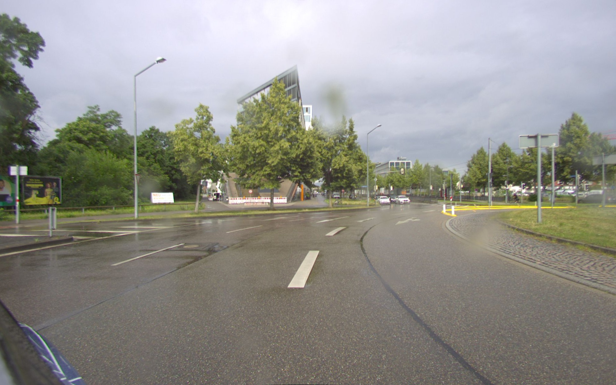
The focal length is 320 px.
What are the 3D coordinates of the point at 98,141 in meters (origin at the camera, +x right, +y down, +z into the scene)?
(-30.53, -7.21, 47.87)

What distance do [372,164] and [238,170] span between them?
40.0m

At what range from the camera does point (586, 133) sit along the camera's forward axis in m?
54.2

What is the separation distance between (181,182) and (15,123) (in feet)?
166

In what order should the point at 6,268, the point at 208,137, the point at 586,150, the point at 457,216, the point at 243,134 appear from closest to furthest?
the point at 6,268
the point at 457,216
the point at 208,137
the point at 243,134
the point at 586,150

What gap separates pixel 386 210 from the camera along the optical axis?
54762 mm

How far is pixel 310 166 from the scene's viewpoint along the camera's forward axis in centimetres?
3195

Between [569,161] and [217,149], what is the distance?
59527mm

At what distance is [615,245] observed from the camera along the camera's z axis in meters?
6.64

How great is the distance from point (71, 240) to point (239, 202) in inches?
1725

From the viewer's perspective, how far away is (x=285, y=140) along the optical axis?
104ft

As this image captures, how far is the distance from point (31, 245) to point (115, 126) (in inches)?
2080

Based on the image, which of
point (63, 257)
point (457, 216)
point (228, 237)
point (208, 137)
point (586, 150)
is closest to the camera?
point (63, 257)

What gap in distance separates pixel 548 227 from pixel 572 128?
2319 inches

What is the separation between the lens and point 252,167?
31.3 m

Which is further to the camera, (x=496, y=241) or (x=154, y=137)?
(x=154, y=137)

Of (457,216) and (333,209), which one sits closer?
(457,216)

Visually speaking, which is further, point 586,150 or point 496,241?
point 586,150

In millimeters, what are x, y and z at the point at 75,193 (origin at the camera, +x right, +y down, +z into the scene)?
(-23382, 258, 32873)

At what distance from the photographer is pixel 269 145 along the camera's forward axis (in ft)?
104

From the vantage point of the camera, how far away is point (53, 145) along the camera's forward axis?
43.5m

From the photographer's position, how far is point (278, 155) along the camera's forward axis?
2940cm

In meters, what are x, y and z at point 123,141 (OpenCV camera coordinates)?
(-30.80, -8.27, 54.90)
